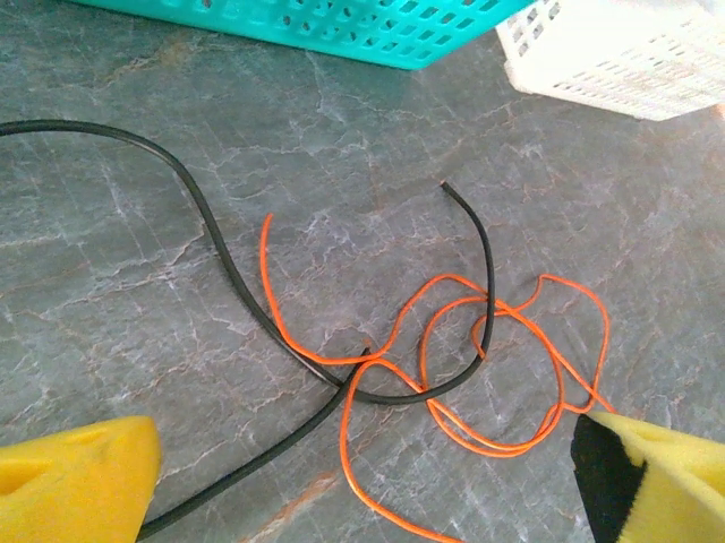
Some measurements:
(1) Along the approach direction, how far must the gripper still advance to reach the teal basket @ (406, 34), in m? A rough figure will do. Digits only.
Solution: 0.16
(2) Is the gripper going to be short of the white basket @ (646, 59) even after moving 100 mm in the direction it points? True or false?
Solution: True.
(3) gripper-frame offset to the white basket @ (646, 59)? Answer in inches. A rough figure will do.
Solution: right by 6, up by 3 and forward by 8
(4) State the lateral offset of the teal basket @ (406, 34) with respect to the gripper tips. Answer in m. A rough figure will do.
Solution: right by 0.02
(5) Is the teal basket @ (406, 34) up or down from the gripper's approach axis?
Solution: up
